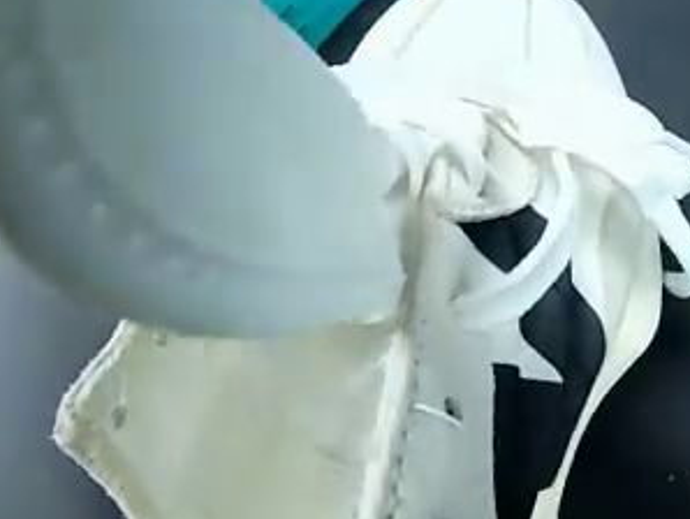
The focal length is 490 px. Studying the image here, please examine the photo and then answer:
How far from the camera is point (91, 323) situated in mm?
363

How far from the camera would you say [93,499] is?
0.963 ft

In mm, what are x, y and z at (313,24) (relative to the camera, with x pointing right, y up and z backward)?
(-36, 183, -350)

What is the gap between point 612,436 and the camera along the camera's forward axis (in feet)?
0.533

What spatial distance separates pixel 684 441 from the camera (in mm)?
147

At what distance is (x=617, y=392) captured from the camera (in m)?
0.168

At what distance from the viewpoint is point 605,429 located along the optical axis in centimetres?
16.5

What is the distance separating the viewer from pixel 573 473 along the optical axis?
16.4 centimetres

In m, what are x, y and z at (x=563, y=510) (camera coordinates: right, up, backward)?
(0.084, -0.099, -0.159)

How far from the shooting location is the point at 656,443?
0.501 ft

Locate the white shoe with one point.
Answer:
(325, 476)
